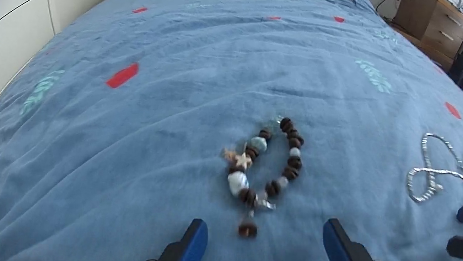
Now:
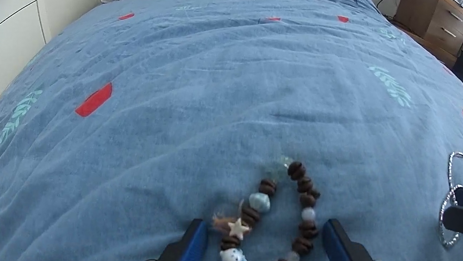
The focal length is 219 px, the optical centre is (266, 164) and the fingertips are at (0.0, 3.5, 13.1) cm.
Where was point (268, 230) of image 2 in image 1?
[264, 164]
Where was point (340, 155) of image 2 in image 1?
[321, 119]
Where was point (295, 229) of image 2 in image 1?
[285, 162]
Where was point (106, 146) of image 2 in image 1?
[136, 107]
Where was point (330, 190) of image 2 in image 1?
[312, 141]
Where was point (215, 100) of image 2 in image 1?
[225, 79]
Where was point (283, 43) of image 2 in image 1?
[281, 38]
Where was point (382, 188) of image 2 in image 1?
[354, 145]
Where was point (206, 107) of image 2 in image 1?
[218, 83]
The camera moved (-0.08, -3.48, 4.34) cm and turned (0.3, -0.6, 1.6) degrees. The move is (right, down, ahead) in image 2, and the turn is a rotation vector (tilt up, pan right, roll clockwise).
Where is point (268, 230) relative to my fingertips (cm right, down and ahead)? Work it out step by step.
In image 1: (264, 164)
Lens distortion: small
Without the rotation = (264, 164) rotated by (-0.3, 0.6, -1.6) degrees = (266, 165)
Shift in y = 165 - 230 = -65 px
Pixels from centre = 165 - 164 = 1 px
Depth = (focal length · move down - pixels from centre · move ahead) / shift = (219 · (-3.48) - 1 · 4.34) / (-65) = (-762.12 - 4.34) / (-65) = -766.46 / (-65) = 11.8 cm
Right of the camera = (x - centre x) · depth / focal length = (268 - 266) · 11.8 / 219 = 0.1 cm
Down from the camera = (y - centre y) · depth / focal length = (230 - 164) · 11.8 / 219 = 3.6 cm
Offset = (right, down, depth) - fingertips = (0.1, 3.6, 11.8) - (0.0, 3.5, 13.1) = (0.1, 0.1, -1.3) cm
Between the fingers? yes
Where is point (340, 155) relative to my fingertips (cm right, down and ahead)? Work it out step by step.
In image 1: (321, 119)
Lens distortion: too large to triangulate
Estimated depth ≈ 14.9 cm
Right of the camera ≈ 5.3 cm
Down from the camera ≈ -0.7 cm
Offset = (right, down, depth) - fingertips = (5.3, -0.7, 14.9) - (0.0, 3.5, 13.1) = (5.3, -4.2, 1.8) cm
Between the fingers? no
